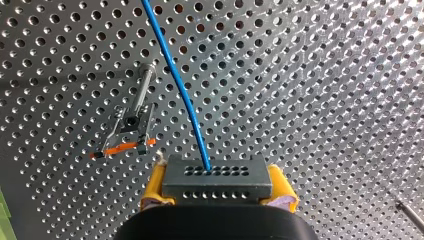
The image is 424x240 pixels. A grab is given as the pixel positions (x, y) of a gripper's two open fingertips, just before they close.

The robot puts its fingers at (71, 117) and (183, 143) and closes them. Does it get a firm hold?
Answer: Yes

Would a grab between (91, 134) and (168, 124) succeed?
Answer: Yes

